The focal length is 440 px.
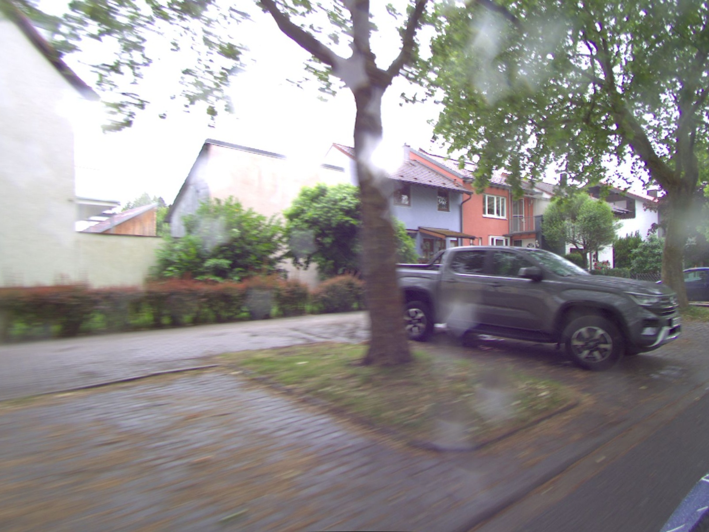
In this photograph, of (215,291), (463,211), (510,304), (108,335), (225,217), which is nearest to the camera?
(510,304)

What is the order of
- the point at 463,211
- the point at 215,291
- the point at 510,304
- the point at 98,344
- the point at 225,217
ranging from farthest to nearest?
1. the point at 463,211
2. the point at 225,217
3. the point at 215,291
4. the point at 98,344
5. the point at 510,304

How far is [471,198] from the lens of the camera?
2761 centimetres

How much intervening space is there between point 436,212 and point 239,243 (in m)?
13.7

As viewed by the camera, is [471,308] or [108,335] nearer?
[471,308]

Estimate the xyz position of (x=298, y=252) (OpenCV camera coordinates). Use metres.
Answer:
(-2.11, -0.51, 16.76)

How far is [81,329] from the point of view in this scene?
9.18m

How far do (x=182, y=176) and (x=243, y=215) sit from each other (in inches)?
210

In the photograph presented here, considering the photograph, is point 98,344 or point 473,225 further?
point 473,225

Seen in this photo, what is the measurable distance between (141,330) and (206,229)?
6.84m

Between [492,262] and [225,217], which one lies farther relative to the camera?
[225,217]

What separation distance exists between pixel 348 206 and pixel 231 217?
4184mm

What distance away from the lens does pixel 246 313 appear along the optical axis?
11.6 meters

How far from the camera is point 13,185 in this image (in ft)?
43.5

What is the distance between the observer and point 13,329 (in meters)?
8.36

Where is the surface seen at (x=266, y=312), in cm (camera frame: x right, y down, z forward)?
(-233, 118, 1166)

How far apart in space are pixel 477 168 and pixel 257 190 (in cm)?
942

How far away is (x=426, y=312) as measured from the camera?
27.8 ft

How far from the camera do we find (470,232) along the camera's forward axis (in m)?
27.5

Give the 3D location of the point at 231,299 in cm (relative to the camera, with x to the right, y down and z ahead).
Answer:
(-303, 81, 1096)

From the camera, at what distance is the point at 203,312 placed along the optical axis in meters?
10.7

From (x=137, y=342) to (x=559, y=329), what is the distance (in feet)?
23.4

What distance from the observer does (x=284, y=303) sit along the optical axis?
39.6 ft
